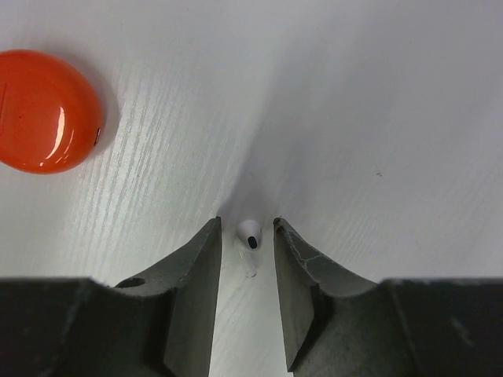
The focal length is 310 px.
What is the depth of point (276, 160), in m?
0.144
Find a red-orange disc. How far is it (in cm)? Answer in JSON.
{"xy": [51, 115], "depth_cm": 11.7}
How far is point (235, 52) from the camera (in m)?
0.130
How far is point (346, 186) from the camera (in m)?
0.149
